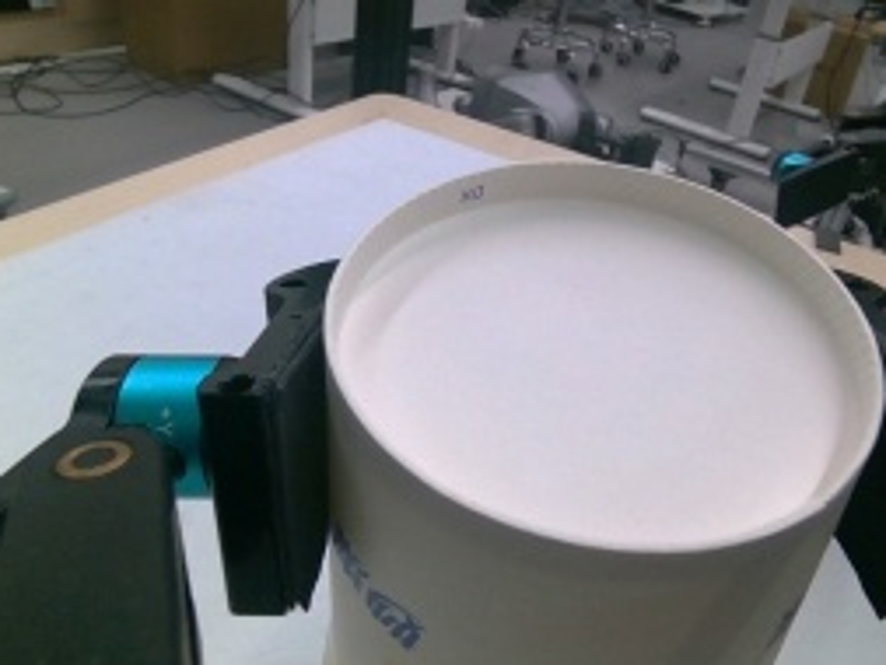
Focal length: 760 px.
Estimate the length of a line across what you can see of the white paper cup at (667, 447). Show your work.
True span ≈ 5.2 cm
Endpoints: (333, 444), (865, 449)
Apparent span = sqrt((865 - 333)^2 + (449 - 444)^2) = 532 px
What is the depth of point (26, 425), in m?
0.311
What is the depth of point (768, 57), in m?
2.522
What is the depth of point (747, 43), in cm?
436.2
